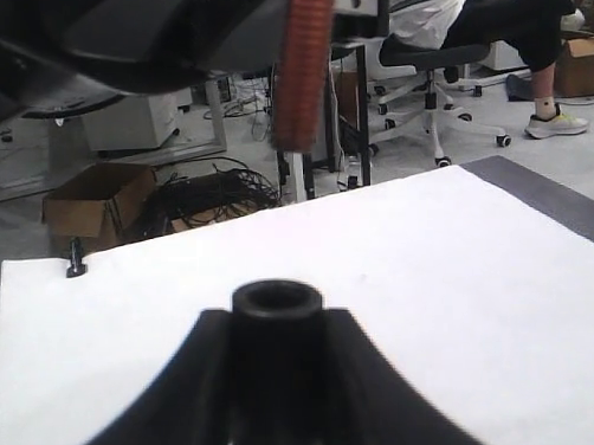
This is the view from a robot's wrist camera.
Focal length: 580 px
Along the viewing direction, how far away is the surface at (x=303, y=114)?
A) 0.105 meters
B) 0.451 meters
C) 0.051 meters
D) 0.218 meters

A

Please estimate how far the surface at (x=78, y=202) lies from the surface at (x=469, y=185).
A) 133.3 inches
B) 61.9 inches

B

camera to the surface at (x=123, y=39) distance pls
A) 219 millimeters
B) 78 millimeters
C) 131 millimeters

C

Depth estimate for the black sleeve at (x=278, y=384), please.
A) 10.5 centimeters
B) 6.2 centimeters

A

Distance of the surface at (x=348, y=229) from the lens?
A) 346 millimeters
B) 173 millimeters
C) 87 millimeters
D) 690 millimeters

D

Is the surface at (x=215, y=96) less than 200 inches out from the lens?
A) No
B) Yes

B

